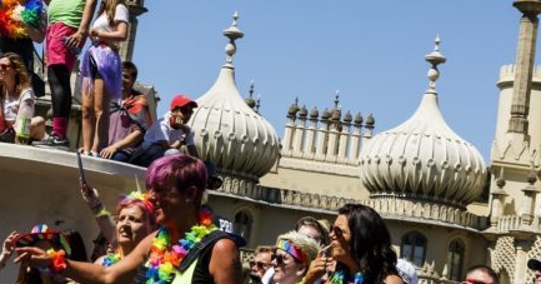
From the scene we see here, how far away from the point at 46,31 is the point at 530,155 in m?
31.4

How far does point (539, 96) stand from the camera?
42698 mm

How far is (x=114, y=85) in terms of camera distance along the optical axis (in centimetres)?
1050

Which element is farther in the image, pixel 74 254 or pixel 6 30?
pixel 6 30

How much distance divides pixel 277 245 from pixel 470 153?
32524 mm

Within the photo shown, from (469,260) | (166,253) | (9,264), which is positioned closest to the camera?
(166,253)

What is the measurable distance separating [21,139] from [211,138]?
1205 inches

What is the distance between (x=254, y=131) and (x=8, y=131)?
30949 millimetres

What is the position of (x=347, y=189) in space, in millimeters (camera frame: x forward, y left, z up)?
(43720, -2242, -1374)

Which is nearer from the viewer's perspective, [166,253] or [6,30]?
[166,253]

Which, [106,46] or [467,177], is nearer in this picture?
[106,46]

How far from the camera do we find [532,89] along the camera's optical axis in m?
42.7

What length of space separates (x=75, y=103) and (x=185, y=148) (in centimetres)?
2307

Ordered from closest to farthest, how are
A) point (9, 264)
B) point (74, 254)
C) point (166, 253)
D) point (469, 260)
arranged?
point (166, 253) → point (74, 254) → point (9, 264) → point (469, 260)

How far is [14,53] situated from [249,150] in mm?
29851

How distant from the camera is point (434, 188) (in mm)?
40378

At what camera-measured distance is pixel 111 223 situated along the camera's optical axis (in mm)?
7894

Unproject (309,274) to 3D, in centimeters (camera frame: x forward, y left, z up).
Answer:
(658, -17, -58)

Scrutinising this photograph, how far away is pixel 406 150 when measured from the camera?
133 feet

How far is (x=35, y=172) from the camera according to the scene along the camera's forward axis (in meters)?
9.94

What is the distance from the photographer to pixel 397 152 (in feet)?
134

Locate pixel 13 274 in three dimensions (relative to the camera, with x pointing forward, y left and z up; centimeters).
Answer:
(1017, 175, -90)

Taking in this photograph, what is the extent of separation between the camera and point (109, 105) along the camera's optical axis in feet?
34.3
